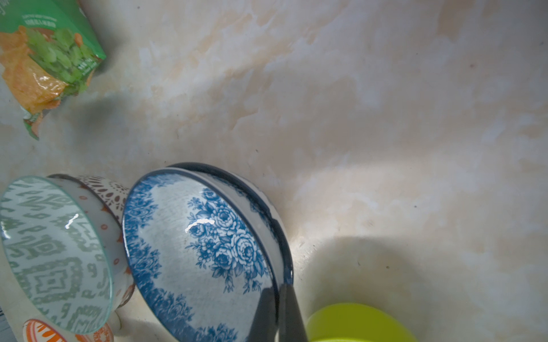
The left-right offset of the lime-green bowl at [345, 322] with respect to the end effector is 5.0 centimeters right.
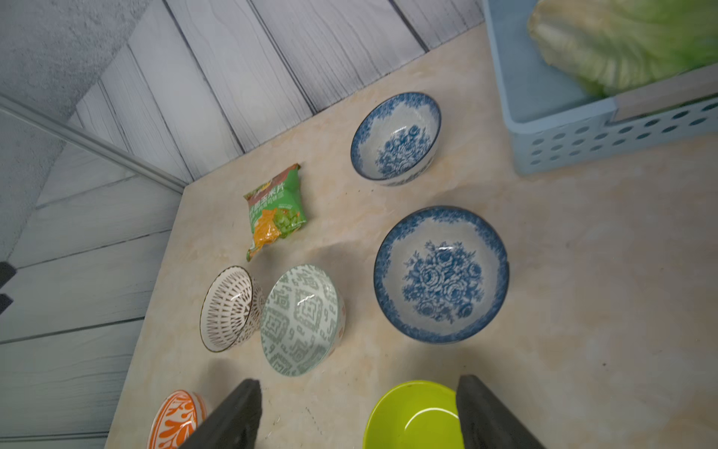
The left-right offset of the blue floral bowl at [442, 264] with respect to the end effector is 9.1 centimeters right.
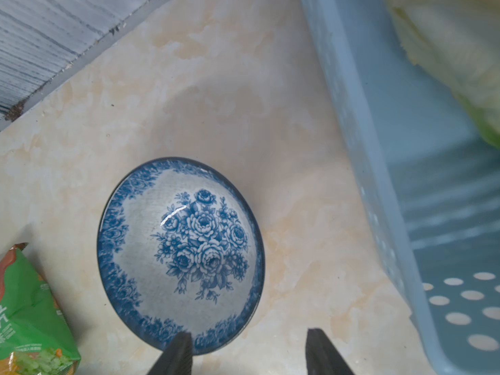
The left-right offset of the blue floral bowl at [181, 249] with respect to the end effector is 5.2 centimeters left.
